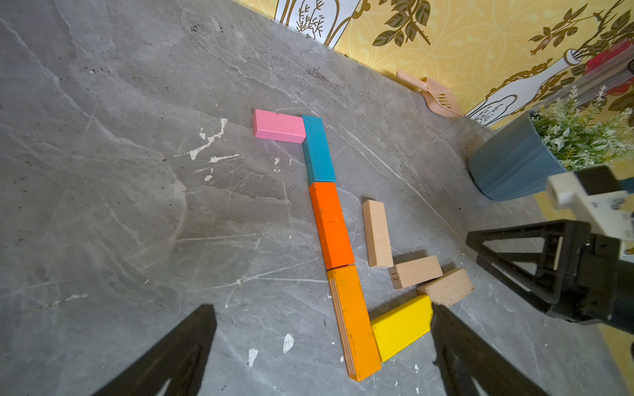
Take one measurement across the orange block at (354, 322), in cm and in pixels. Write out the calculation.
Actual size ≈ 3.1 cm
Edge pixels: (338, 326), (369, 319)
Size in the image = sqrt((369 - 338)^2 + (326 - 319)^2) = 32 px
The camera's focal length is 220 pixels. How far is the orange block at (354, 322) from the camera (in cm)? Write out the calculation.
Distance = focal length * actual size / size in the image = 220 * 3.1 / 32 = 21.3 cm
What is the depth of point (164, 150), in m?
0.204
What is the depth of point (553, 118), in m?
0.356
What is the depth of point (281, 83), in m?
0.311
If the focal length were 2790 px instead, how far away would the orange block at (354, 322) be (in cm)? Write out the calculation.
Distance = focal length * actual size / size in the image = 2790 * 3.1 / 32 = 270.3 cm
